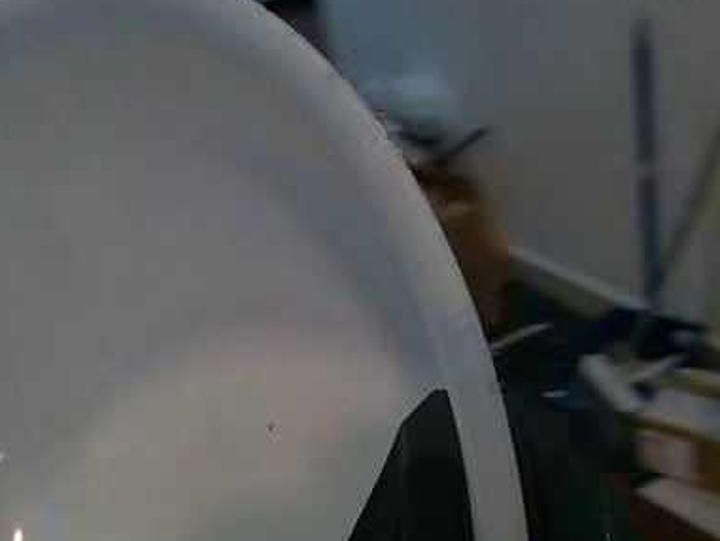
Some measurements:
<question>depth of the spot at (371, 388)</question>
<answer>approx. 11.2 centimeters</answer>
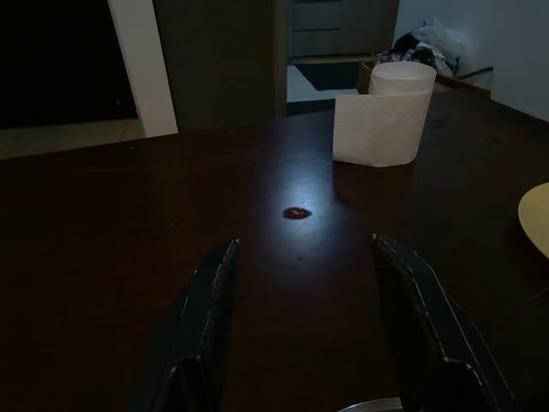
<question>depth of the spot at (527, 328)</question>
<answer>approx. 24.4 centimeters</answer>
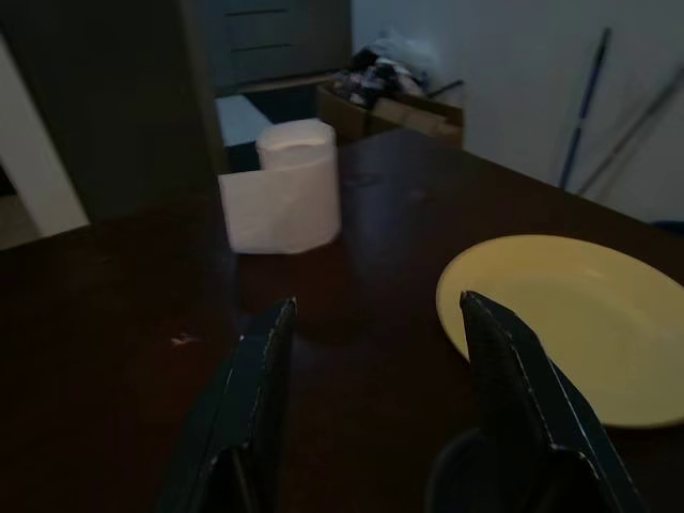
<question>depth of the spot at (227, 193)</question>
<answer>approx. 41.8 centimeters</answer>
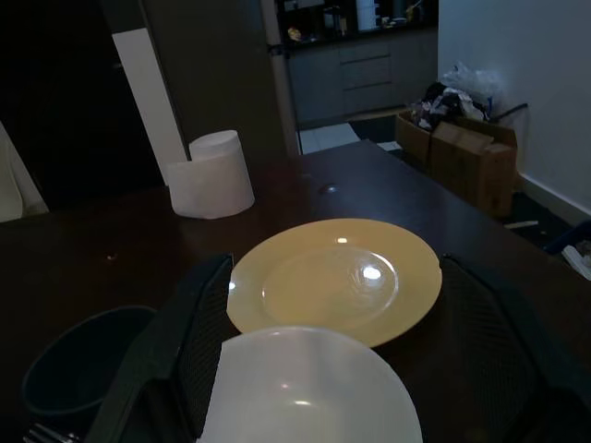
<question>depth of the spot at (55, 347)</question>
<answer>approx. 26.7 centimeters</answer>
